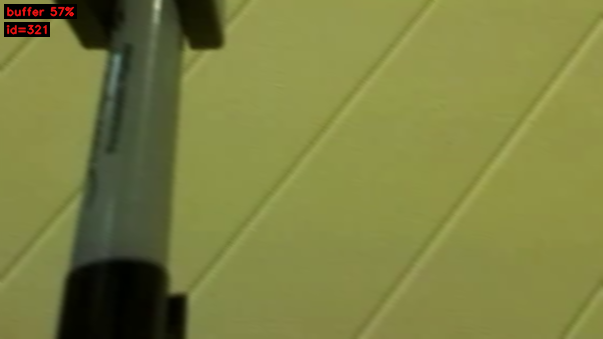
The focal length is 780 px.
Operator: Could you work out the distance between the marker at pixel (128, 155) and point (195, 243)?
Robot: approximately 0.288 meters
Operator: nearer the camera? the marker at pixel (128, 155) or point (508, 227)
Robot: the marker at pixel (128, 155)
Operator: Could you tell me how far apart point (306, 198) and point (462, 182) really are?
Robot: approximately 0.085 meters
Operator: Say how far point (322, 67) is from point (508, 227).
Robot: approximately 0.133 meters
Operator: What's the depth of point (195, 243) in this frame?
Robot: approximately 0.422 meters
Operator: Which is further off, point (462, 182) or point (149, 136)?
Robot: point (462, 182)
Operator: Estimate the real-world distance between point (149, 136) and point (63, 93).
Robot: approximately 0.313 meters
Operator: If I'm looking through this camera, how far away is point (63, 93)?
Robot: approximately 0.434 meters
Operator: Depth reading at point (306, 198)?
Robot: approximately 0.427 meters
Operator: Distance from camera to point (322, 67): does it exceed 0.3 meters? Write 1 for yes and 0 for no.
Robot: 1
